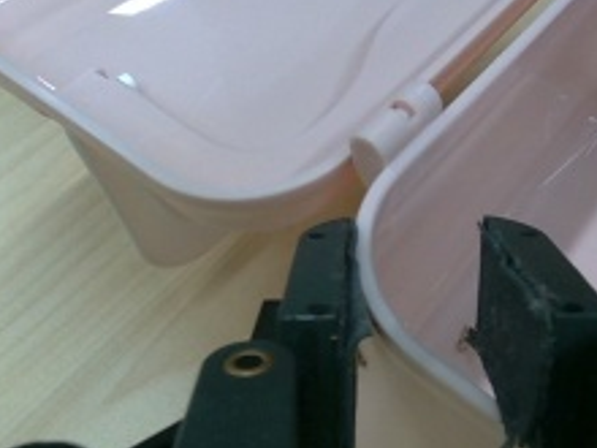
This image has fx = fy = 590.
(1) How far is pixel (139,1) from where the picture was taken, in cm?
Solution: 21.4 cm
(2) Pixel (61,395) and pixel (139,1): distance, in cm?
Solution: 14.3 cm
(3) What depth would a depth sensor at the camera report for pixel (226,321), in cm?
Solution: 23.5 cm
